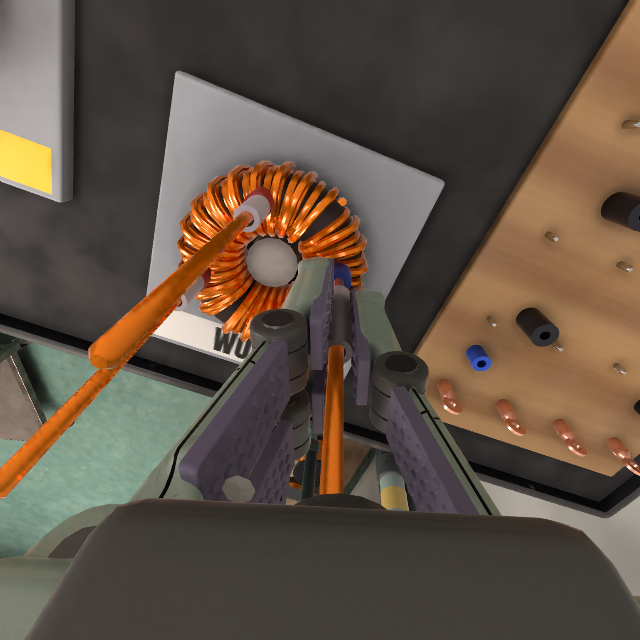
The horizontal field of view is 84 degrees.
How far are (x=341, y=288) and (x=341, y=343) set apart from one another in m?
0.04

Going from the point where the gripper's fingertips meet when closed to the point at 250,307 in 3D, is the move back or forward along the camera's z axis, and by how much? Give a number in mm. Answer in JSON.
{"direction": "forward", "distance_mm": 63}

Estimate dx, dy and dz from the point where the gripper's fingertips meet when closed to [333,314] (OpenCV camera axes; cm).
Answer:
(-0.3, -0.5, 0.0)

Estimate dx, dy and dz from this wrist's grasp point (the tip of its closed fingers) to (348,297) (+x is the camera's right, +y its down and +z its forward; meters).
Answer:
(0.004, -0.013, 0.016)

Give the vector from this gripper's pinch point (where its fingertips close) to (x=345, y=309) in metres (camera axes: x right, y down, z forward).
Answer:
(0.002, -0.007, 0.004)

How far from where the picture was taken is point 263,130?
186 mm

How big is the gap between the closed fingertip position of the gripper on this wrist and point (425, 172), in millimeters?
123

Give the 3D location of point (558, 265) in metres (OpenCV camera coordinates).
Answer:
(0.145, -0.033, 0.215)

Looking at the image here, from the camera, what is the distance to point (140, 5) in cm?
17.3

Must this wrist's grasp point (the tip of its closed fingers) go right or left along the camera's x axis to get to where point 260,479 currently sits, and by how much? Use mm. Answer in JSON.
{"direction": "left", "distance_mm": 22}

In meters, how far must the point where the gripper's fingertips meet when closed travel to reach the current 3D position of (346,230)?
0.06

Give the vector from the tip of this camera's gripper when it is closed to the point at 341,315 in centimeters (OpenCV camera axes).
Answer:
(0.0, -0.5, -0.1)

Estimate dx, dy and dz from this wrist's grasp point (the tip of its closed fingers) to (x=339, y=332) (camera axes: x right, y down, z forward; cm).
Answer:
(-0.1, 0.1, -1.2)

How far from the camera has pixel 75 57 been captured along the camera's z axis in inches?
7.28

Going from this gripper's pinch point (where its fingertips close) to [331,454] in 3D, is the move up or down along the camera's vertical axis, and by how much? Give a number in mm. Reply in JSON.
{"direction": "down", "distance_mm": 27}

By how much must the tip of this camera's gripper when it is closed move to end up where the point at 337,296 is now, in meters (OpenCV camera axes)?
(-0.001, -0.013, 0.013)

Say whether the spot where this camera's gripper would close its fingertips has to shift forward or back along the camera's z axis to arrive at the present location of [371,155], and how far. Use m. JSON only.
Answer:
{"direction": "forward", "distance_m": 0.056}

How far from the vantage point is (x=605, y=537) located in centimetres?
54.7
